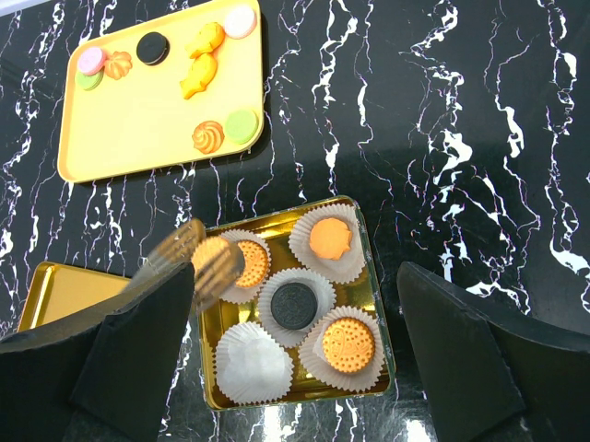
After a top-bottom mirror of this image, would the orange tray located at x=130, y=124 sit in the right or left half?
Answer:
left
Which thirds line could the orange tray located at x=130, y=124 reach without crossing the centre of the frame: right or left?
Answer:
left
